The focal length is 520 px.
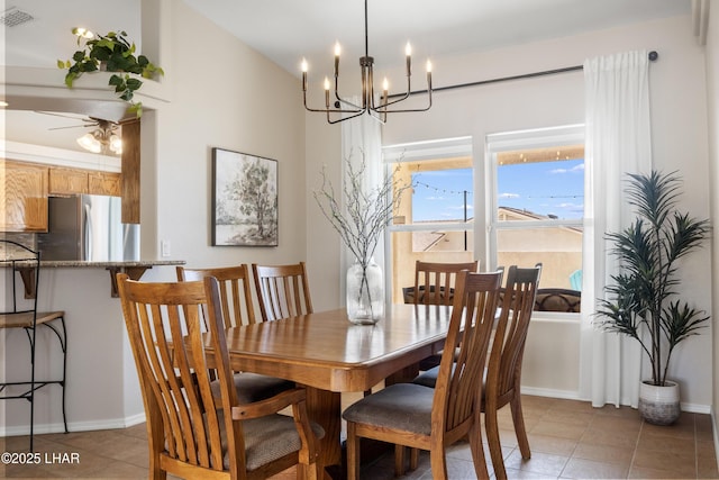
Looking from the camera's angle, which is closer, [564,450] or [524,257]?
[564,450]

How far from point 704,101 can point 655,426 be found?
2.16 m

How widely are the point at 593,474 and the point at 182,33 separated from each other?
3806 millimetres

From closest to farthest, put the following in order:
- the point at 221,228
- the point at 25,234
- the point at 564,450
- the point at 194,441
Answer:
the point at 194,441
the point at 564,450
the point at 221,228
the point at 25,234

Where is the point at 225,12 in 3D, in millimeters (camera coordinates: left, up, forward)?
(1007, 1702, 3893)

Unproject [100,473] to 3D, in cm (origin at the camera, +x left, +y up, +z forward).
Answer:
(130, -117, 260)

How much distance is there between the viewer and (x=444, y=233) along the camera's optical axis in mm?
4539

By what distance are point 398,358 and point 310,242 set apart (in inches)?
125

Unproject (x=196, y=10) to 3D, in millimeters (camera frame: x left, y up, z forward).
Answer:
(1222, 1713, 3879)

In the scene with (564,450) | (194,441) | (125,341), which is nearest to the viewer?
(194,441)

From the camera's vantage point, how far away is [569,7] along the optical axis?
3.56 metres

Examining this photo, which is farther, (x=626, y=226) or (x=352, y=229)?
(x=352, y=229)

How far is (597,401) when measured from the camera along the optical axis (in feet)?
11.9

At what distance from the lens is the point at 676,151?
3.56 metres

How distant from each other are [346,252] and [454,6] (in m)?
2.18

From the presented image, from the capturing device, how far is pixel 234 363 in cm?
187

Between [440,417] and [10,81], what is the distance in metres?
3.15

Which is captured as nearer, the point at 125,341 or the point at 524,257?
the point at 125,341

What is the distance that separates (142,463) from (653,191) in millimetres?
3482

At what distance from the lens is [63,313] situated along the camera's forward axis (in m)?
3.24

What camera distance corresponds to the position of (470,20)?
149 inches

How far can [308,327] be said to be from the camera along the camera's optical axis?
8.00 ft

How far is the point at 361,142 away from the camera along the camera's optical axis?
464cm
